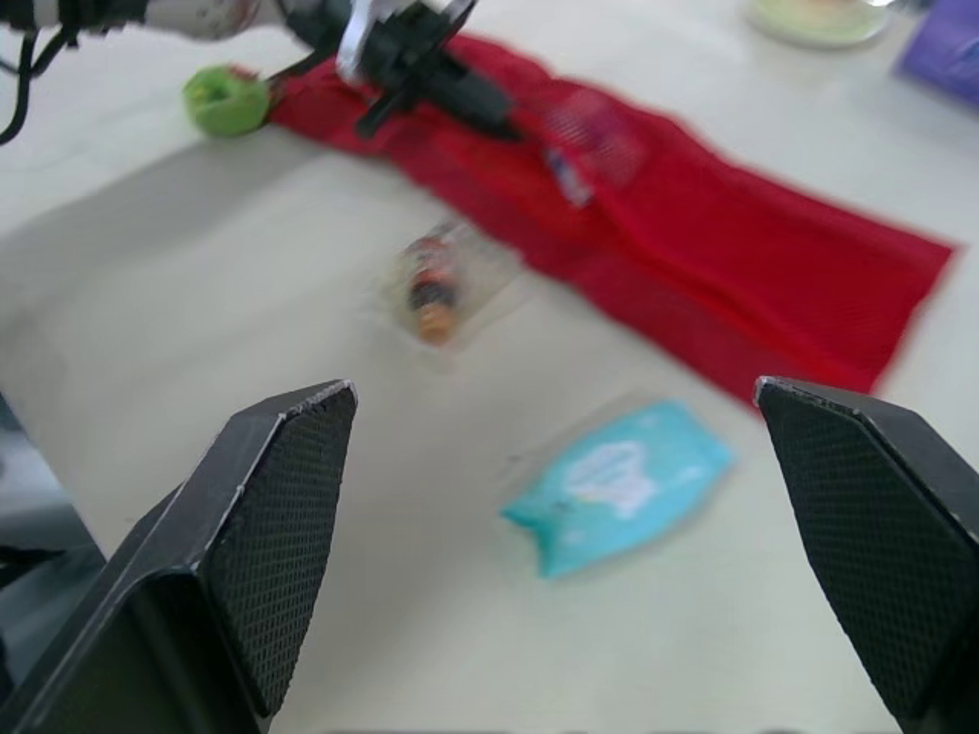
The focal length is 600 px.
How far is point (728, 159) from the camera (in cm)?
39.9
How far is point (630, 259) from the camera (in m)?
0.34
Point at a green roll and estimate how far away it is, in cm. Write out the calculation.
Location: (227, 98)
Edges: (184, 103), (271, 97)
Size in the image = √((271 − 184)² + (103 − 97)²) = 87 px
True size ≈ 5.8 cm
Distance = focal length × true size ÷ size in the image = 600 × 5.8 ÷ 87 = 40.0 cm
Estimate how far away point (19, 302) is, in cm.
32.9
